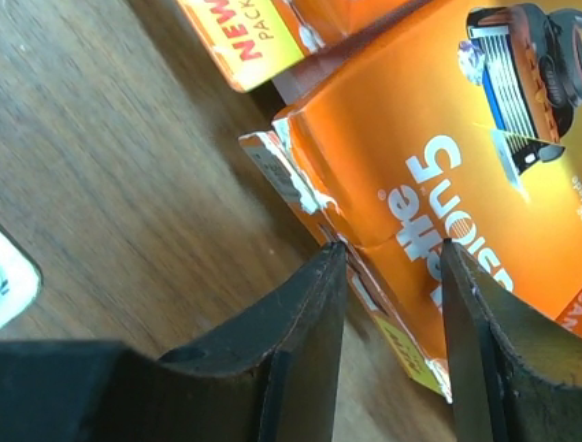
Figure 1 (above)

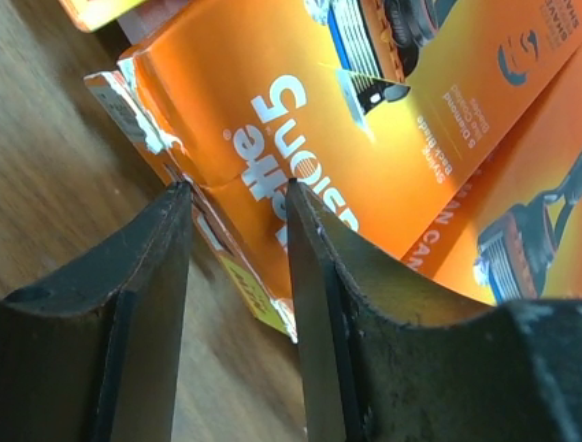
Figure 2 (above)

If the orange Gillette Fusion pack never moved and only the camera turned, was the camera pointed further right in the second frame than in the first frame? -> yes
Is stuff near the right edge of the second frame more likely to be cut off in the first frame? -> yes
